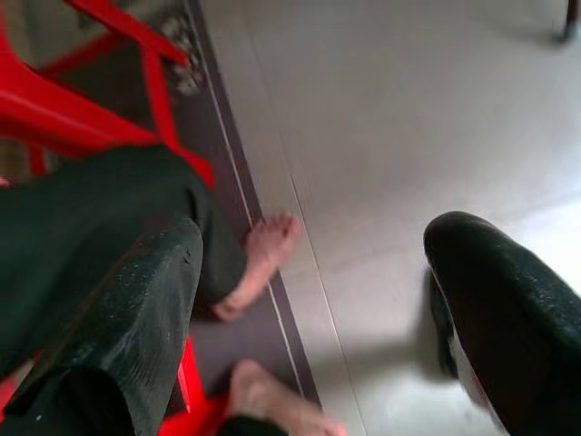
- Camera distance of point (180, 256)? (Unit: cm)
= 8
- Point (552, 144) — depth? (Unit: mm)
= 611
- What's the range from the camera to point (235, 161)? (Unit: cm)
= 76
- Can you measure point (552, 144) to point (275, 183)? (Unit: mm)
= 486
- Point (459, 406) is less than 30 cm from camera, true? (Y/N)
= N
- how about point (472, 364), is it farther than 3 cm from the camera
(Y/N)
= Y
